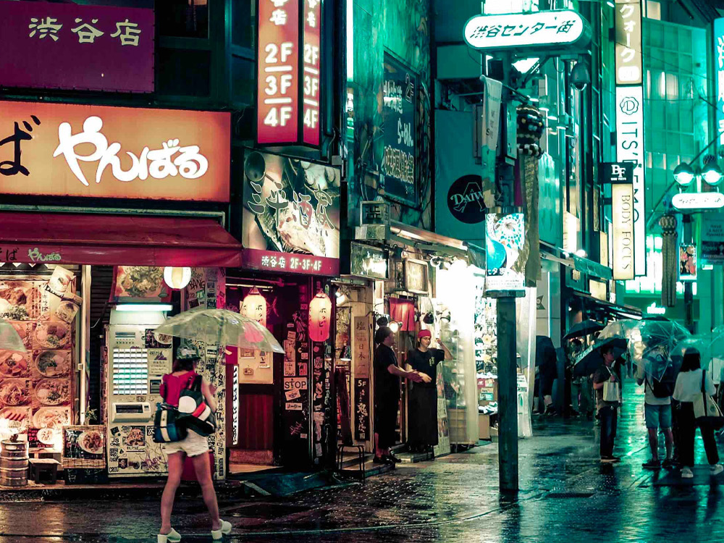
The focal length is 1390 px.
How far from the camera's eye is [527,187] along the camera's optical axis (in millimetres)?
16773

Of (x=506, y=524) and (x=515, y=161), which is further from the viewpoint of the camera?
(x=515, y=161)

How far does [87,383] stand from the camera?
17264 millimetres

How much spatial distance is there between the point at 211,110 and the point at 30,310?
11.2 feet

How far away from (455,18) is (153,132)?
9.76 m

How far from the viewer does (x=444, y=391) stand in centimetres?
2292

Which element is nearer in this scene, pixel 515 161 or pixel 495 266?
pixel 495 266

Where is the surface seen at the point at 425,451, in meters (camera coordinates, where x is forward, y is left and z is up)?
(21.92, -0.98, -2.82)

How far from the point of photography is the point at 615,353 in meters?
22.3

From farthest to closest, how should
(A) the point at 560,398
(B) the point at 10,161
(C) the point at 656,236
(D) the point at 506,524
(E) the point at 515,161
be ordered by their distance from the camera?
1. (C) the point at 656,236
2. (A) the point at 560,398
3. (E) the point at 515,161
4. (B) the point at 10,161
5. (D) the point at 506,524

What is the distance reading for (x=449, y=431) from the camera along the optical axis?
23.5 metres

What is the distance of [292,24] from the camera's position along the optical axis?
693 inches

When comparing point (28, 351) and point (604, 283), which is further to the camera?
point (604, 283)

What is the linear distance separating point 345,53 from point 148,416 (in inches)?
254

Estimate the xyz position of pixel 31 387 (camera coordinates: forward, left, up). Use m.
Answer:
(16.98, 4.11, -1.45)

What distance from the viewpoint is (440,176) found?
2474 centimetres

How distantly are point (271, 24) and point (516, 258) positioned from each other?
4365 mm

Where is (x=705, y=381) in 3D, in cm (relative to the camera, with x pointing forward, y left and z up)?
(1937, -465, -149)

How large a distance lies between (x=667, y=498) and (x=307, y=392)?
508cm

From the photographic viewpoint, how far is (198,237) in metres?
16.8

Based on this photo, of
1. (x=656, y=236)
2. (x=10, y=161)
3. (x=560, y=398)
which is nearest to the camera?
(x=10, y=161)

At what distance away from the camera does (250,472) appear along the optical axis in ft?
59.5

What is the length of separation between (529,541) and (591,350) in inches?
365
